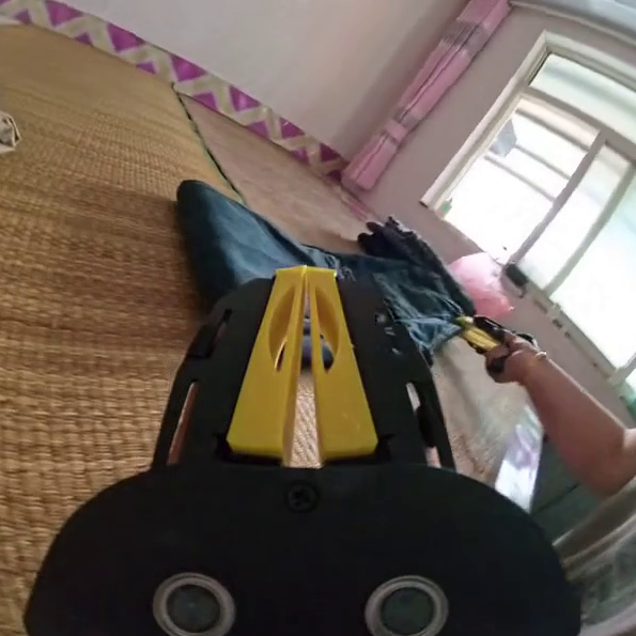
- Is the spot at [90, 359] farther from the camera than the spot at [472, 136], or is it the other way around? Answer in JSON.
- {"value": "spot at [472, 136]"}
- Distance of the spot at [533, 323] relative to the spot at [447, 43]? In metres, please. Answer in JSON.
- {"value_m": 2.59}
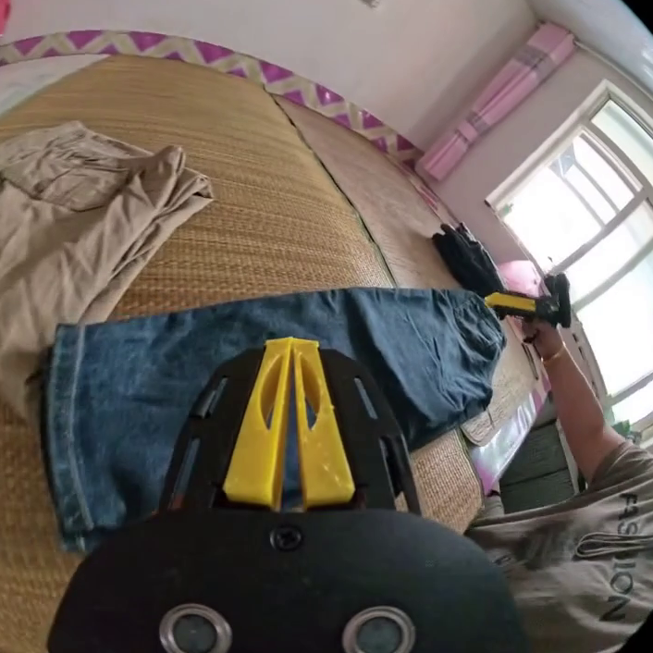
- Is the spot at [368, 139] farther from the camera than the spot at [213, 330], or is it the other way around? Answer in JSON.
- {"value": "spot at [368, 139]"}
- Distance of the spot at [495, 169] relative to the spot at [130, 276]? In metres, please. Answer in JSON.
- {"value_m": 2.94}
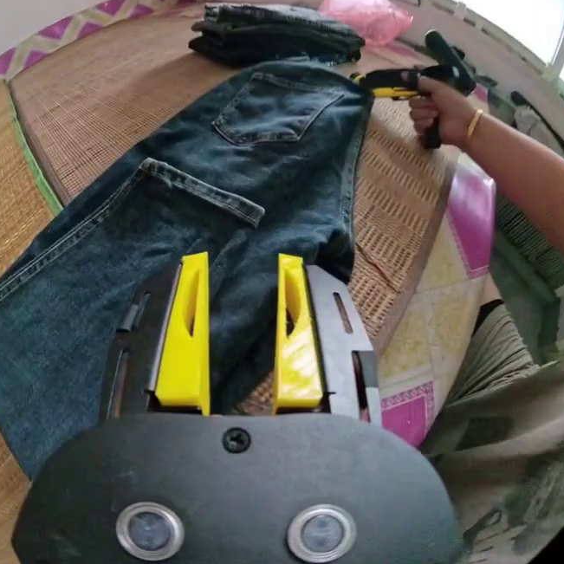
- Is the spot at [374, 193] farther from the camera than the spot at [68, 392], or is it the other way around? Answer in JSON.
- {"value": "spot at [374, 193]"}
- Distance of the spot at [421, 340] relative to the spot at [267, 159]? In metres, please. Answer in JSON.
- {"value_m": 0.33}
